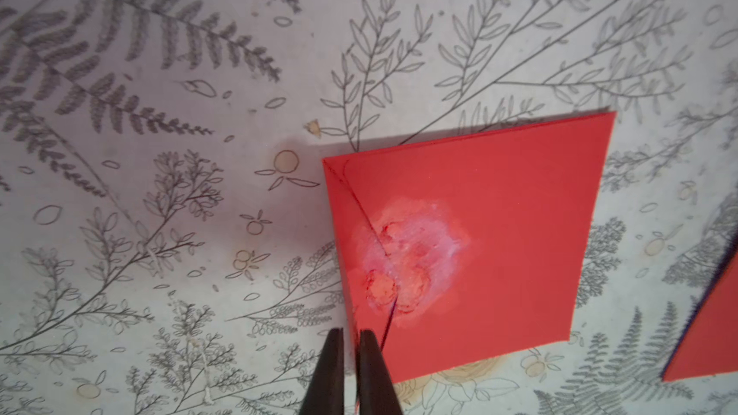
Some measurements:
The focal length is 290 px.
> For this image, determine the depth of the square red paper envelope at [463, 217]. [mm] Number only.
113
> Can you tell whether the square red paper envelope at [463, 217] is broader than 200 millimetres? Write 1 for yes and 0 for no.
0
